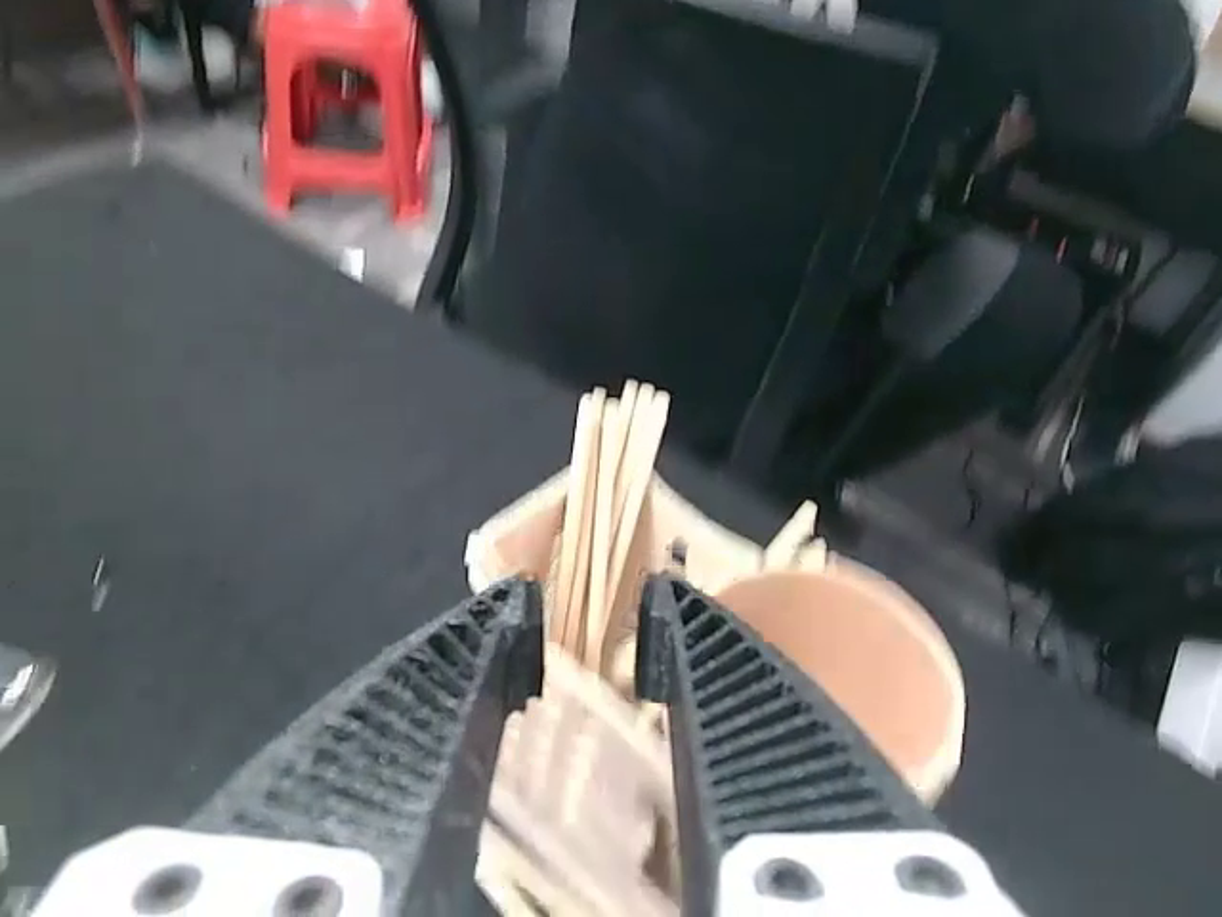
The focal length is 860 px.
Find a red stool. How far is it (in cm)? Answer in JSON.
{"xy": [371, 39], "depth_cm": 166.2}
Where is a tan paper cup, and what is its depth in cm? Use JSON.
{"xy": [850, 629], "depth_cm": 26.0}
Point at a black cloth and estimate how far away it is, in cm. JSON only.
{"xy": [277, 449], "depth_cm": 47.1}
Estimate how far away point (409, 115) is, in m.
1.776
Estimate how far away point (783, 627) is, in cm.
26.7
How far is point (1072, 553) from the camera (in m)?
1.291
